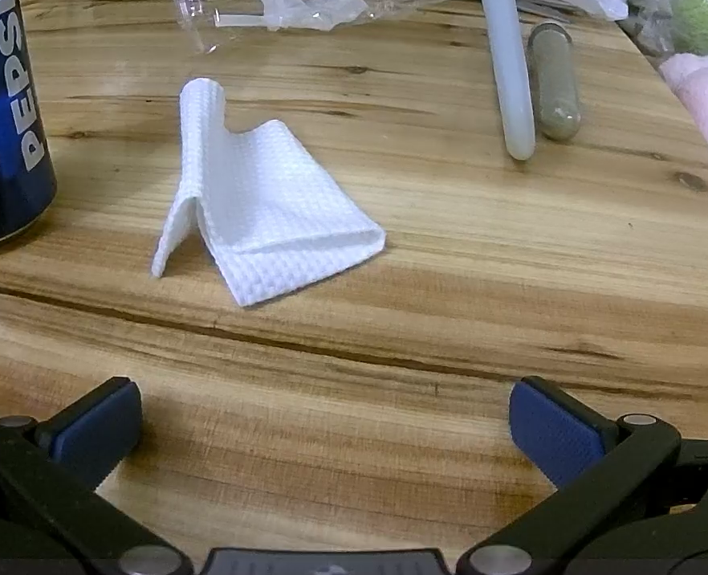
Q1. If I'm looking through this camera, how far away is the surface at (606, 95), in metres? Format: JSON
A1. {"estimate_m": 0.327}

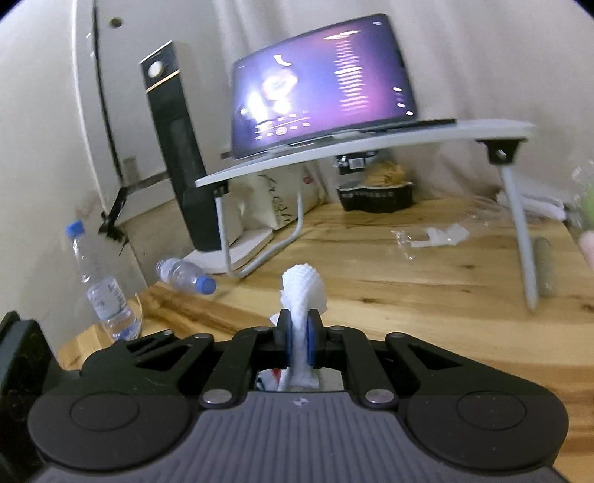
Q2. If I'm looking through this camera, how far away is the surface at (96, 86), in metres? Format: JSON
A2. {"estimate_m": 0.465}

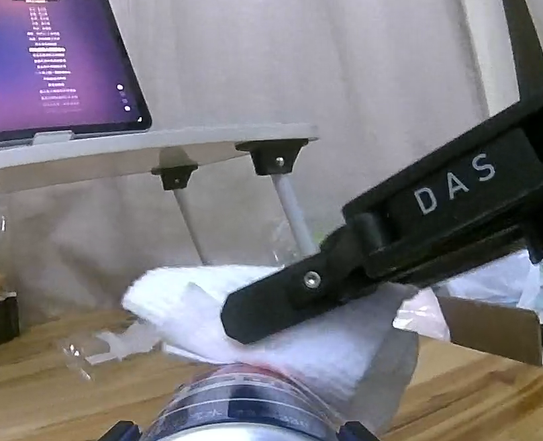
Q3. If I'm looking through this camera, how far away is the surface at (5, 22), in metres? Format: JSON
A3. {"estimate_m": 0.321}

